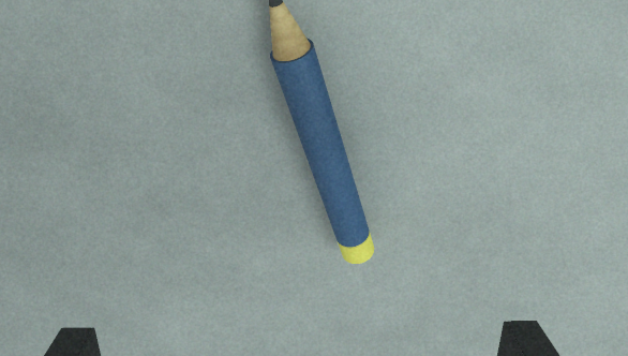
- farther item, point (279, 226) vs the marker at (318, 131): point (279, 226)
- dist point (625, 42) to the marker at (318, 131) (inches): 4
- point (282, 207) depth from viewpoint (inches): 10
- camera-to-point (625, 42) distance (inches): 7
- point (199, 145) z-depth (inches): 9
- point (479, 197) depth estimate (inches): 9
